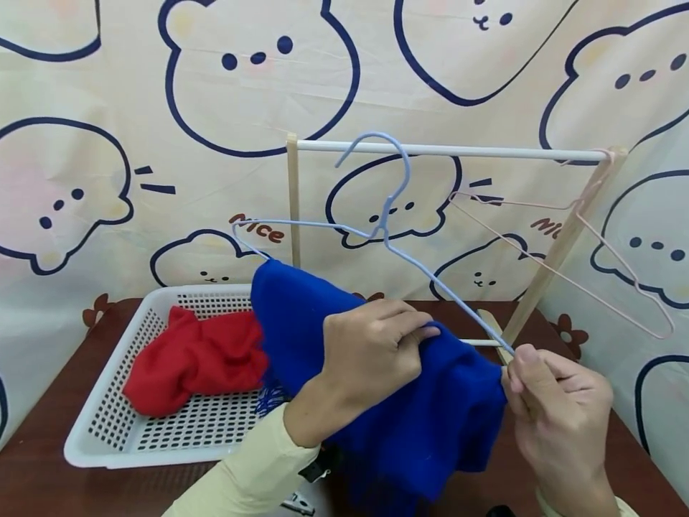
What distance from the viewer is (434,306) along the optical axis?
0.838 meters

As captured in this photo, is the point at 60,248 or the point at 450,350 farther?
the point at 60,248

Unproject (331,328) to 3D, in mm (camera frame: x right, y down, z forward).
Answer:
(-12, 71, 313)

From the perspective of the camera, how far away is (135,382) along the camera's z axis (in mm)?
515

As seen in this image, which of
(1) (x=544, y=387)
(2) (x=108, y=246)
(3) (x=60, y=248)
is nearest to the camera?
(1) (x=544, y=387)

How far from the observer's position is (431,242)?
739mm

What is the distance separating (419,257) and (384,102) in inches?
14.44

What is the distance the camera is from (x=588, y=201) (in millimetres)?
495

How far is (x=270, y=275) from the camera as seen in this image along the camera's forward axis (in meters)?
0.401

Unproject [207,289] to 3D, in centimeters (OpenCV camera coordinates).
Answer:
(-27.6, 6.9, 68.9)

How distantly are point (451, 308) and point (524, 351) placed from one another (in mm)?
612

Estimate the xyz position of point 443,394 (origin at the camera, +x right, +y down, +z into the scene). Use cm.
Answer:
(9.2, 14.1, 32.2)

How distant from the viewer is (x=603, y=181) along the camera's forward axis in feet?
1.536

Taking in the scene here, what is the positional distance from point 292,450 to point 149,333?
45.4cm

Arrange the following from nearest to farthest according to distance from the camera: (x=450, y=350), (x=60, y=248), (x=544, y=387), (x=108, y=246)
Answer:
(x=544, y=387), (x=450, y=350), (x=60, y=248), (x=108, y=246)

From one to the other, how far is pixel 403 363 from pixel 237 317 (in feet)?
1.484

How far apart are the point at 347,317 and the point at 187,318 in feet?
1.444

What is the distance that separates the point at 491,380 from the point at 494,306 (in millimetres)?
593

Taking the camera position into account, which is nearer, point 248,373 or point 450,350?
point 450,350

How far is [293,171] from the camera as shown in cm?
43.0

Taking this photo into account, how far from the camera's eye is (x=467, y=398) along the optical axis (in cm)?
30.9

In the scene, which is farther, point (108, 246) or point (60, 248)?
point (108, 246)

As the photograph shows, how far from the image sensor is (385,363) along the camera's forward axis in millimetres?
278
